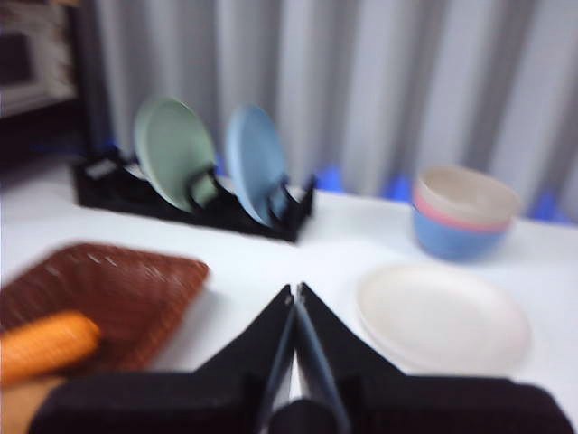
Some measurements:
<question>How far off is the spot at pixel column 477, row 129 from whoever took this picture?</question>
<answer>Looking through the camera, the spot at pixel column 477, row 129 is about 0.750 m away.</answer>
<question>What is the Euclidean distance between the basket at column 108, row 285 and the spot at pixel column 33, row 328?</question>
<answer>The actual distance between the basket at column 108, row 285 and the spot at pixel column 33, row 328 is close to 0.128 m.</answer>
<question>farther from camera: the spot at pixel column 415, row 299 or the potato at column 16, row 401?</question>
<answer>Comparing how far the spot at pixel column 415, row 299 and the potato at column 16, row 401 are from the camera, the farther is the spot at pixel column 415, row 299.</answer>
<question>What's the range from the camera to the spot at pixel column 33, row 328?</question>
<answer>The depth of the spot at pixel column 33, row 328 is 0.368 m.</answer>
